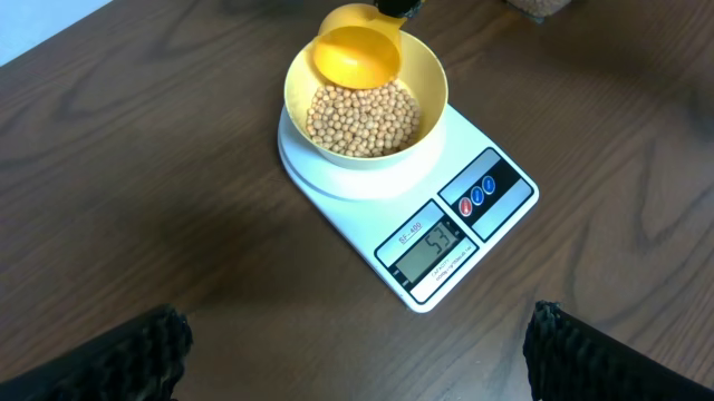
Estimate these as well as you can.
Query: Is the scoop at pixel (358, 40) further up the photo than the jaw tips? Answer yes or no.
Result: Yes
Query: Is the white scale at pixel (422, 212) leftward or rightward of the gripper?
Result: Right
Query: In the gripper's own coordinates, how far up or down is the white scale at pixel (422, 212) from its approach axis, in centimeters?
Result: Down 6.5 centimeters
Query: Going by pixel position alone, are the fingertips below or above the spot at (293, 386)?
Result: Above
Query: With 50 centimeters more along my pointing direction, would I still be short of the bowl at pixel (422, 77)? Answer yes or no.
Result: No
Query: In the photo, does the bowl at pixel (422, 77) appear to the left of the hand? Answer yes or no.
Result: No
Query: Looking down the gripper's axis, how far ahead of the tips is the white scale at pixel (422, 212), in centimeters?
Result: About 18.9 centimeters
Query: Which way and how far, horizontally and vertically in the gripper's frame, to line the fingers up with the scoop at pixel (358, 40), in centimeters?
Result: Left 0.1 centimeters and up 6.2 centimeters
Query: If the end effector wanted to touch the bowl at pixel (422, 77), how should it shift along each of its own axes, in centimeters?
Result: Right 5.0 centimeters, up 3.4 centimeters and forward 23.3 centimeters
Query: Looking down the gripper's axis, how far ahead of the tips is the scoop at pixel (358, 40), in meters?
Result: About 0.210 meters
